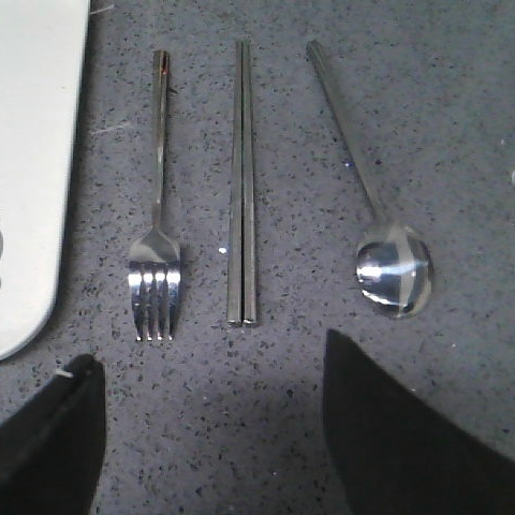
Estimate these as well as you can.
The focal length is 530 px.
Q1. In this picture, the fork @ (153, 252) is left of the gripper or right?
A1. left

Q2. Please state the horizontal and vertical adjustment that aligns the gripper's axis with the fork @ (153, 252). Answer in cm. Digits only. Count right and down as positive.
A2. (-3.0, 2.2)

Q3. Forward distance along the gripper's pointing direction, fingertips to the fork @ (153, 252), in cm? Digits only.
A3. 14.0

